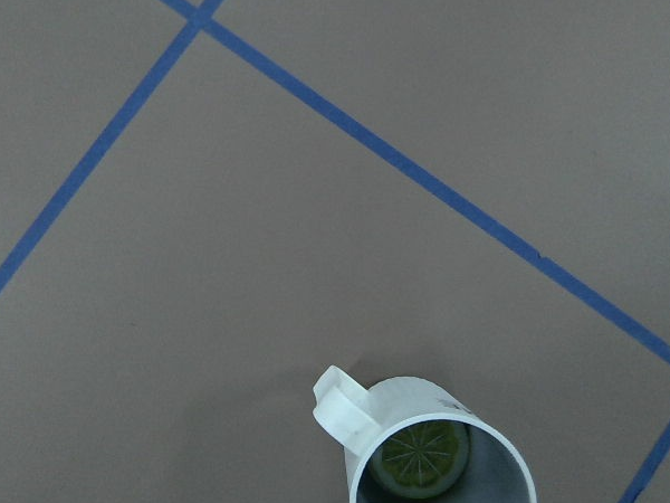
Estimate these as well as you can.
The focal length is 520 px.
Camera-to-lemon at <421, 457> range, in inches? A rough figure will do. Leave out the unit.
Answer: 12
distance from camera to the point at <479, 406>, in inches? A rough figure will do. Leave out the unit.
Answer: 12
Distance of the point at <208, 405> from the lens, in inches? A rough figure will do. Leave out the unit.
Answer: 12
